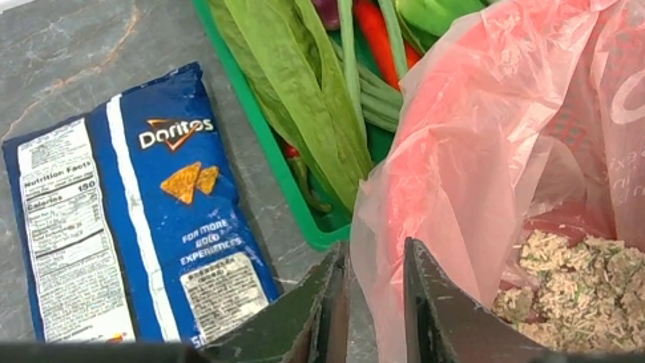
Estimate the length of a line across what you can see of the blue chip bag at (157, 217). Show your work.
True size ≈ 16.7 cm
Edge pixels: (26, 263), (237, 190)
Apparent size = sqrt((237 - 26)^2 + (263 - 190)^2) = 223 px
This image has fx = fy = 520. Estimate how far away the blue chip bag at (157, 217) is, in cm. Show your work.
Distance from the camera = focal length * true size / apparent size = 520 * 16.7 / 223 = 38.9 cm
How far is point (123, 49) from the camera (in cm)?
50.0
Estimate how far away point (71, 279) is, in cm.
38.1
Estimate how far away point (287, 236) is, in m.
0.42
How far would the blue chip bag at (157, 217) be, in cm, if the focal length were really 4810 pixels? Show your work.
Distance from the camera = focal length * true size / apparent size = 4810 * 16.7 / 223 = 360.2 cm
